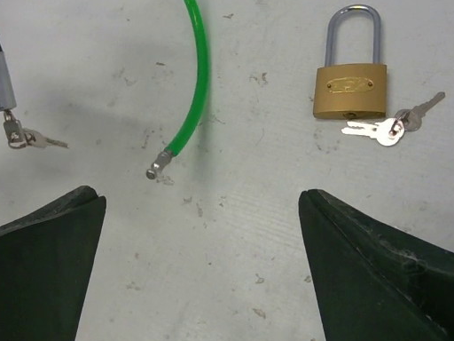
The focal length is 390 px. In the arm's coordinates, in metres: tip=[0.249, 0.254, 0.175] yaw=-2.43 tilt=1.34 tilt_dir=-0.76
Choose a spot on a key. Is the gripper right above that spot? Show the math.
Key: pixel (410, 116)
Going straight down, the gripper lands at: (291, 260)
Offset right in the picture ≈ 0.104 m
Offset up in the picture ≈ 0.103 m
Picture right, in the arm's axes = (cos(yaw), sin(yaw)) = (cos(-2.43), sin(-2.43)) = (-0.757, -0.653)
Picture up, in the arm's axes = (-sin(yaw), cos(yaw)) = (0.653, -0.757)
Move = offset right * picture right + offset up * picture up = 0.104 * (-0.757, -0.653) + 0.103 * (0.653, -0.757) = (-0.011, -0.146) m
Target = tip + move = (0.249, 0.254) + (-0.011, -0.146) = (0.238, 0.108) m
Distance to move = sqrt((-0.011)^2 + (-0.146)^2) = 0.146 m
Lined up (within 0.02 m)? 0.146 >= 0.02, so no
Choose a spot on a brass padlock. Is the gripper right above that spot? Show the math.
Brass padlock: pixel (352, 84)
Going straight down, the gripper lands at: (291, 260)
Offset right in the picture ≈ 0.067 m
Offset up in the picture ≈ 0.134 m
Picture right, in the arm's axes = (cos(yaw), sin(yaw)) = (cos(-2.43), sin(-2.43)) = (-0.757, -0.653)
Picture up, in the arm's axes = (-sin(yaw), cos(yaw)) = (0.653, -0.757)
Move = offset right * picture right + offset up * picture up = 0.067 * (-0.757, -0.653) + 0.134 * (0.653, -0.757) = (0.037, -0.145) m
Target = tip + move = (0.249, 0.254) + (0.037, -0.145) = (0.286, 0.109) m
Distance to move = sqrt(0.037^2 + (-0.145)^2) = 0.150 m
Lined up (within 0.02 m)? 0.150 >= 0.02, so no
